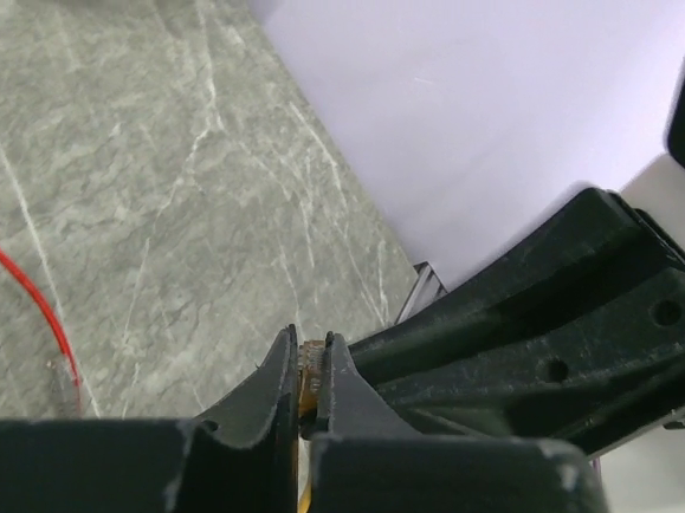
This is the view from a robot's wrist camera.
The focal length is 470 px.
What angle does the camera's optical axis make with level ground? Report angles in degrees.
36
